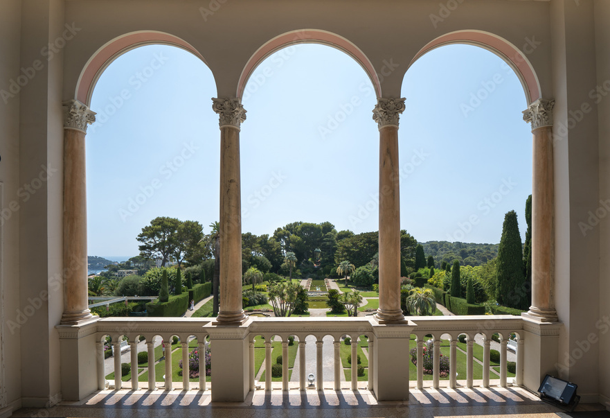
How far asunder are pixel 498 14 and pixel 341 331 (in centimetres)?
704

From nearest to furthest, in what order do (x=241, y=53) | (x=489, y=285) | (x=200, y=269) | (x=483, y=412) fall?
1. (x=483, y=412)
2. (x=241, y=53)
3. (x=489, y=285)
4. (x=200, y=269)

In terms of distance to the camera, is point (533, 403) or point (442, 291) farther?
point (442, 291)

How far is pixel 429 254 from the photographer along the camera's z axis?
53792 millimetres

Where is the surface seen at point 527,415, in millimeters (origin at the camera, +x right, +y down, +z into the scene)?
(3704, 3443, 5419)

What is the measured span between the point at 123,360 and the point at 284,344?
18014 millimetres

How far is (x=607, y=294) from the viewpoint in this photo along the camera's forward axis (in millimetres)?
5899

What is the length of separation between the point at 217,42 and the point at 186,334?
5748mm

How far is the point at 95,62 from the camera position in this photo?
698 centimetres

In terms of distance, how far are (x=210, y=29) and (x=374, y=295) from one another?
4630 centimetres

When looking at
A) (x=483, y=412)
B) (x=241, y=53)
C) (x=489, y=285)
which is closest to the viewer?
(x=483, y=412)

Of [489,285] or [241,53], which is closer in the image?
[241,53]

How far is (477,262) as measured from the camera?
4882 centimetres

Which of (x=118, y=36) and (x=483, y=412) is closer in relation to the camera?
(x=483, y=412)

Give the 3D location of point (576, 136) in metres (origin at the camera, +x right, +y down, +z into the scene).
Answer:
(5.10, -1.35, 6.20)

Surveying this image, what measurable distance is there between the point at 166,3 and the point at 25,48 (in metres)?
2.75

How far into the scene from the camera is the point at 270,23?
21.9 feet

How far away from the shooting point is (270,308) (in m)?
39.4

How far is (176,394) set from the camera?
248 inches

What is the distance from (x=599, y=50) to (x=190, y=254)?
198 ft

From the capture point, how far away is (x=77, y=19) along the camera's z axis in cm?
676

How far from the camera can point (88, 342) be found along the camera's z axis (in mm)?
6466

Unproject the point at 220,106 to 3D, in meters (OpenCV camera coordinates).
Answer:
(-1.64, -1.98, 6.54)
